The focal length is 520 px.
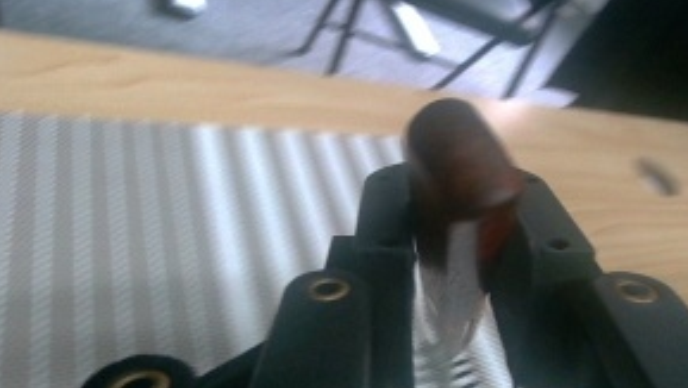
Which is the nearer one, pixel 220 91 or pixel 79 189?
pixel 79 189

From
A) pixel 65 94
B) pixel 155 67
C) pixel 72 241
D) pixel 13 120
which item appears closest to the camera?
pixel 72 241

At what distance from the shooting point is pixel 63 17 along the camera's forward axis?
1.24 meters

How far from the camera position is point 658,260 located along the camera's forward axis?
0.35 meters

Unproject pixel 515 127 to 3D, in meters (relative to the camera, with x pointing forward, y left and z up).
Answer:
(0.404, -0.138, 0.054)

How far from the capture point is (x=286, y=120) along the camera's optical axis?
12.16 inches

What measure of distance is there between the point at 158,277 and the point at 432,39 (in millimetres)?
1719

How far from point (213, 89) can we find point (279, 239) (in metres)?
0.11

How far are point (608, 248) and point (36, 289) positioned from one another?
32.6cm

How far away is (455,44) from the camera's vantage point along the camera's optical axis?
6.022ft

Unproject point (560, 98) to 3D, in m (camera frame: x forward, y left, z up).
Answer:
(1.554, -0.679, 0.299)

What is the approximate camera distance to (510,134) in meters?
0.39

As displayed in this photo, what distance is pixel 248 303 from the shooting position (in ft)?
0.73

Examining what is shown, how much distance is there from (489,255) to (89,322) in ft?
0.54

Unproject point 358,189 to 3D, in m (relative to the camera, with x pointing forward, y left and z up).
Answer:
(0.291, -0.009, 0.003)

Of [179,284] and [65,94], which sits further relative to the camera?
[65,94]

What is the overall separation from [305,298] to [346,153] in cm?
24.0

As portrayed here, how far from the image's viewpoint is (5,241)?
0.680ft

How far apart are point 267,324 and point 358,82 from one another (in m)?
0.20

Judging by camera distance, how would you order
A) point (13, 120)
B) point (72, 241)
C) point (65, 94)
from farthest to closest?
point (65, 94) > point (13, 120) > point (72, 241)

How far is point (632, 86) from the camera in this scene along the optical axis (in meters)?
1.45

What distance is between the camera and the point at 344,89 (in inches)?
13.79

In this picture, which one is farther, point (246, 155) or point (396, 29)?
point (396, 29)
